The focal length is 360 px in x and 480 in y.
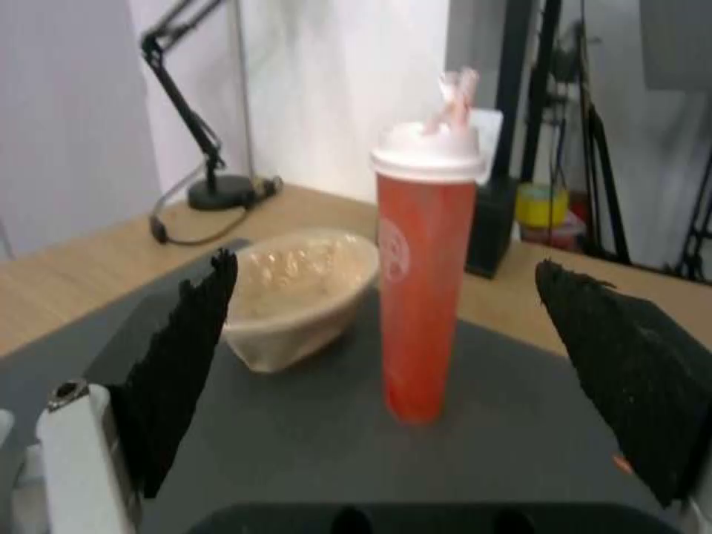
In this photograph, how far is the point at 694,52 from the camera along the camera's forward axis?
53.41 inches

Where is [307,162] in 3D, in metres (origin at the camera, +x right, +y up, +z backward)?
(-0.123, 0.196, -0.889)

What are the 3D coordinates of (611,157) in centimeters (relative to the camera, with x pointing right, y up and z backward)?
(181.6, 59.1, -253.6)

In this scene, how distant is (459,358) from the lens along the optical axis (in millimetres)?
397

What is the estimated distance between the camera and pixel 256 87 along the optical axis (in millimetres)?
920

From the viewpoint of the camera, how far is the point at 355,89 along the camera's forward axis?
0.77 m

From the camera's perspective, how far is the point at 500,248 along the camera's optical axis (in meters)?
0.54

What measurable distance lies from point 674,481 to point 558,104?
79.74 inches

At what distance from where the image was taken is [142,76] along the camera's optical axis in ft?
3.54

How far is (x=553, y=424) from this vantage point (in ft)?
1.07

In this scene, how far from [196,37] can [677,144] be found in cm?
287.1

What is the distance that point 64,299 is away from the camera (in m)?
0.48

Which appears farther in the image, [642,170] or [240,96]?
[642,170]

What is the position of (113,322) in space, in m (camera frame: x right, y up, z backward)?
(-0.298, -0.050, -0.436)

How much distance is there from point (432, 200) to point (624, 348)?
173mm

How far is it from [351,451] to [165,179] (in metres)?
1.11

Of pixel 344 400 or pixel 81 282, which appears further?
pixel 81 282

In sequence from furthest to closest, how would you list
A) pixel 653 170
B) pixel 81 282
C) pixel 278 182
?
pixel 653 170, pixel 278 182, pixel 81 282

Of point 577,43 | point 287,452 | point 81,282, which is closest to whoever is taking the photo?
point 287,452

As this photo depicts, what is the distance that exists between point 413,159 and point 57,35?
1091mm

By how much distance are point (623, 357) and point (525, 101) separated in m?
1.27

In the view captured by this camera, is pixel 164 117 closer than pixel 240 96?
No

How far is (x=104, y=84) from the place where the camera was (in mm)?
998
